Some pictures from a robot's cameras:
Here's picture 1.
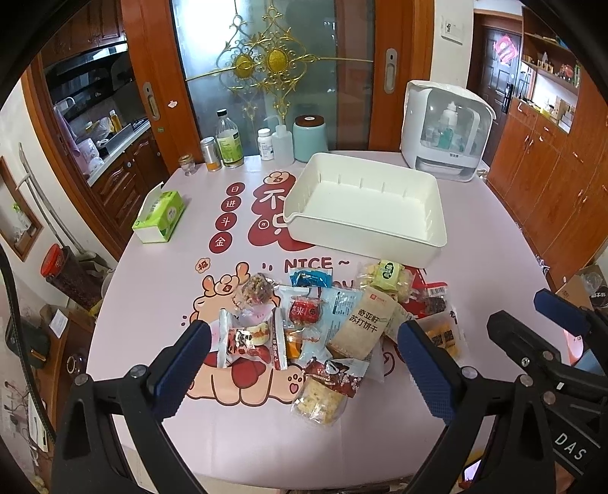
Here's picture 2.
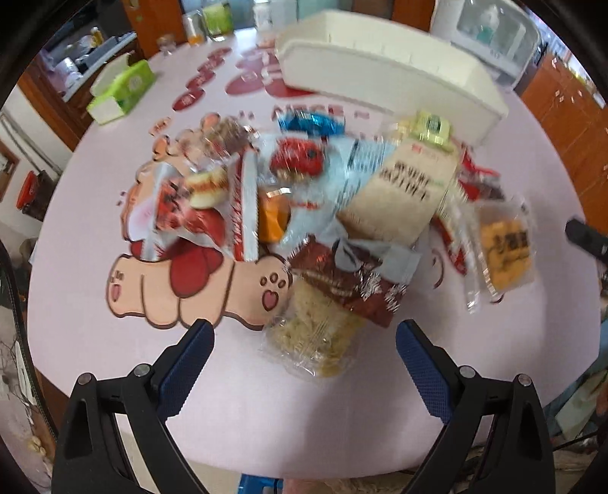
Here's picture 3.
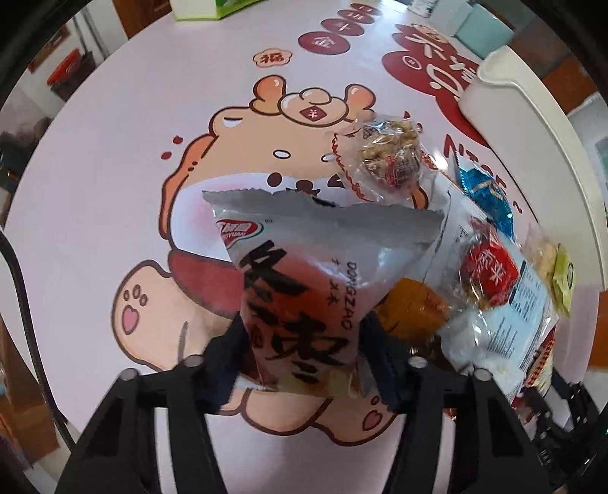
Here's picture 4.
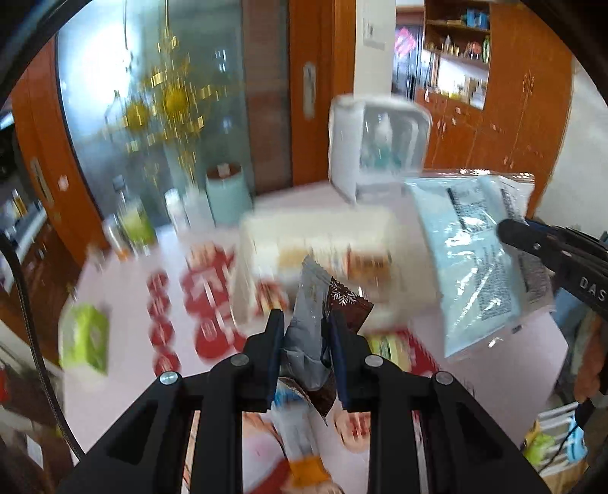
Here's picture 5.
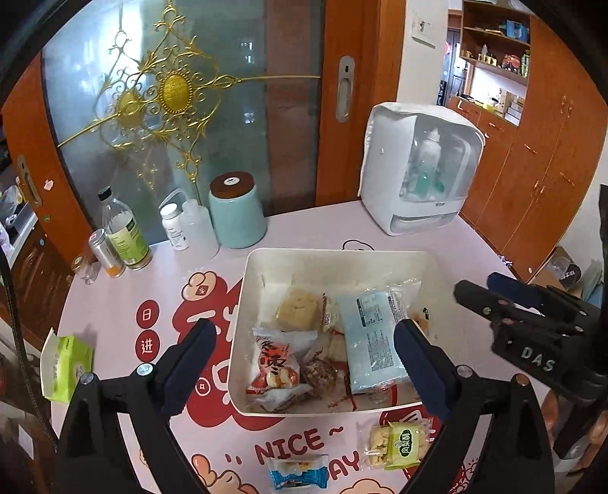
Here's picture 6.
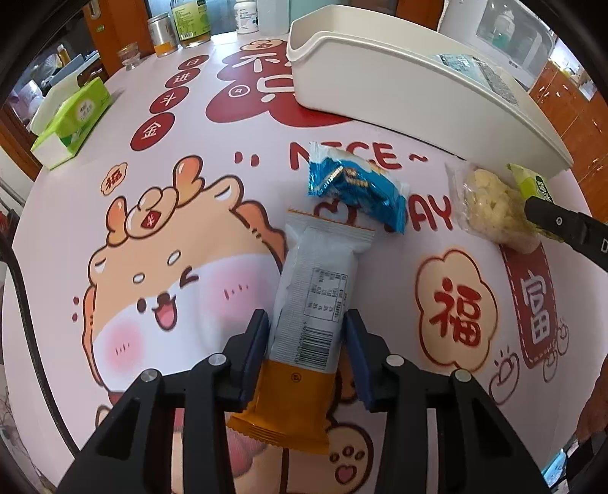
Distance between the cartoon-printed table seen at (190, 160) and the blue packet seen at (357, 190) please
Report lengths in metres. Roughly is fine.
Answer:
0.14 meters
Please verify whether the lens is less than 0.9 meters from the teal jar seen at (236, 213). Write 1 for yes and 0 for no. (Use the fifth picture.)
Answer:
1
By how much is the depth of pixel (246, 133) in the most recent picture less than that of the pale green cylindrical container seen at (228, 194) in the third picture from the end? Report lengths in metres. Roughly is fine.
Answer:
0.34 meters
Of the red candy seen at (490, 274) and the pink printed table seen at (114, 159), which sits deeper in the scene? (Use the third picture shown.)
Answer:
the pink printed table
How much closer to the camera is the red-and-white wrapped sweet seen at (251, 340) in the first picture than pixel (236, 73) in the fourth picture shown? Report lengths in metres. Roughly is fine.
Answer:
0.12 meters
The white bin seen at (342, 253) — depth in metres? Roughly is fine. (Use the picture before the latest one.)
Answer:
0.37 meters
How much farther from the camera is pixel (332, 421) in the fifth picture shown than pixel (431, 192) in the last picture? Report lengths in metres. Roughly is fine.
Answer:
0.10 meters
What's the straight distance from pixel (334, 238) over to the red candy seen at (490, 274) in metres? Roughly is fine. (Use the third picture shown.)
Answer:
0.10 meters
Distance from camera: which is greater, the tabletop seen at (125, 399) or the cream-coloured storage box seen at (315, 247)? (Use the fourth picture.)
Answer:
the cream-coloured storage box
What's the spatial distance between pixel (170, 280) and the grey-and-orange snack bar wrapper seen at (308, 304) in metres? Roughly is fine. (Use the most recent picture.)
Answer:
0.09 meters
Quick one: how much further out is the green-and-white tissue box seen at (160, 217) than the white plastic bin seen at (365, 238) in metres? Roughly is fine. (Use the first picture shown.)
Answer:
0.07 meters
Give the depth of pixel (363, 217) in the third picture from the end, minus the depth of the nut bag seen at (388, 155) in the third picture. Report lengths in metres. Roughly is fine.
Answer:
0.37 meters
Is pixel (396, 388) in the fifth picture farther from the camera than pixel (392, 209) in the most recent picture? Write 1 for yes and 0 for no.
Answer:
1
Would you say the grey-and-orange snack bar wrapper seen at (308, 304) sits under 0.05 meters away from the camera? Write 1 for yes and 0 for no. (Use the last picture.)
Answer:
0
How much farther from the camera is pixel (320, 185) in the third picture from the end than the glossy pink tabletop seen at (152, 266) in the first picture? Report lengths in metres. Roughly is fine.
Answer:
0.25 meters
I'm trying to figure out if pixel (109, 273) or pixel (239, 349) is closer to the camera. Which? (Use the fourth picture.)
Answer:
pixel (239, 349)
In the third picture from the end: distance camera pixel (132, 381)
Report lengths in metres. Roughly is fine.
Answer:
0.29 meters
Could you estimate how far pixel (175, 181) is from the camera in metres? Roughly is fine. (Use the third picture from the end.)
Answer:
0.55 meters
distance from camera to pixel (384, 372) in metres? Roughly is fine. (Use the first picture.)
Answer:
0.32 meters
